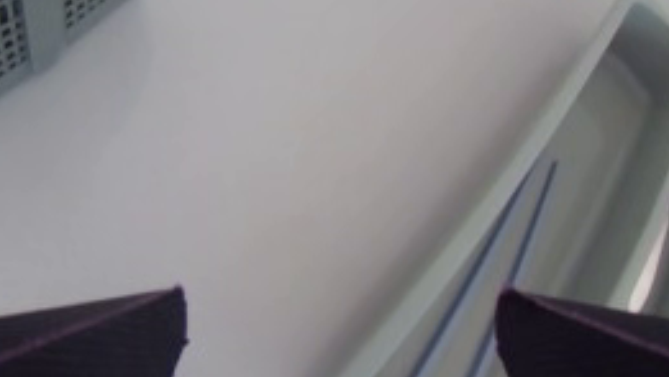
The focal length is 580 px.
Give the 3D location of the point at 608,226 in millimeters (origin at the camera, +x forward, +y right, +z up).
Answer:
(311, 158, -24)

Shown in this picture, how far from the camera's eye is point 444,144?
1.042 feet

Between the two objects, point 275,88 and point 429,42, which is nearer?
point 275,88

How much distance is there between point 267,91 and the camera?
293 millimetres

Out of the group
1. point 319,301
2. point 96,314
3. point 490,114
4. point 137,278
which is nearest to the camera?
point 96,314

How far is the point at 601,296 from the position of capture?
0.857 ft

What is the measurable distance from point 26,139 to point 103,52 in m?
0.060

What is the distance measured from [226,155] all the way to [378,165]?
77mm

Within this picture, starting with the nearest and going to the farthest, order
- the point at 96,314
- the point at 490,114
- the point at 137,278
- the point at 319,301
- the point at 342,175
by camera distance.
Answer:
the point at 96,314, the point at 137,278, the point at 319,301, the point at 342,175, the point at 490,114

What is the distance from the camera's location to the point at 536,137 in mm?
274

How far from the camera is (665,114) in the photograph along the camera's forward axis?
35.7cm

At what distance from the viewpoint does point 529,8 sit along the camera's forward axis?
394mm

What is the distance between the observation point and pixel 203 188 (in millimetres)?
261

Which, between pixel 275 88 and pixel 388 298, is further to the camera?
pixel 275 88

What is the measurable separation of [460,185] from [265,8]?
0.145 metres

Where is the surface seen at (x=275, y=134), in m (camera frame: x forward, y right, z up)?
(0.285, -0.029, 0.026)

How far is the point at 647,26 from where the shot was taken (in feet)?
1.197

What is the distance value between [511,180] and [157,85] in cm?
17.5

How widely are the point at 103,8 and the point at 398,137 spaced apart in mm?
167

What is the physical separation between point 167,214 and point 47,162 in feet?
0.198

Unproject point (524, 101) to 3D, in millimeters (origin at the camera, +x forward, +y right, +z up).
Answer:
(353, 120, 54)

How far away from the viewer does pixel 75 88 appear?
0.257 meters

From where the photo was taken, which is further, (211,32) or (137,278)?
(211,32)
